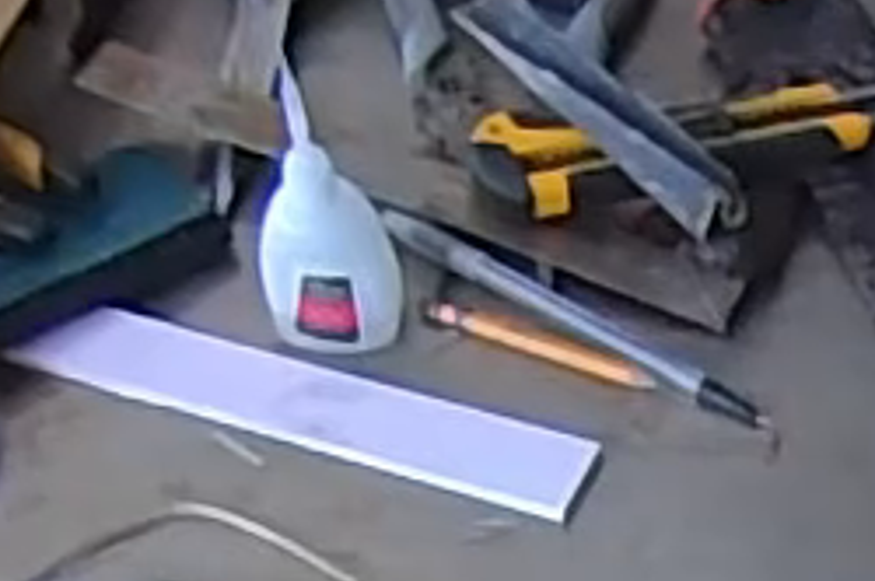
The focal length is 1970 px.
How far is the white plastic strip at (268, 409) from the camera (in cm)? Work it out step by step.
Opposite edges: (51, 330), (586, 484)
True size parallel to the image plane ≈ 18.4 cm
Apparent size = √((586 - 51)² + (484 - 330)²) = 557 px
Distance from the camera = focal length × true size / apparent size = 1970 × 18.4 / 557 = 65.1 cm
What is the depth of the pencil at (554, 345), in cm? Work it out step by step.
Opposite edges: (429, 306), (656, 384)
True size parallel to the image plane ≈ 8.2 cm
Apparent size = √((656 - 429)² + (384 - 306)²) = 240 px
Distance from the camera = focal length × true size / apparent size = 1970 × 8.2 / 240 = 67.3 cm
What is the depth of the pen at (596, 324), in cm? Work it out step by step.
Opposite edges: (383, 217), (771, 424)
True size parallel to the image plane ≈ 14.9 cm
Apparent size = √((771 - 383)² + (424 - 217)²) = 440 px
Distance from the camera = focal length × true size / apparent size = 1970 × 14.9 / 440 = 66.7 cm
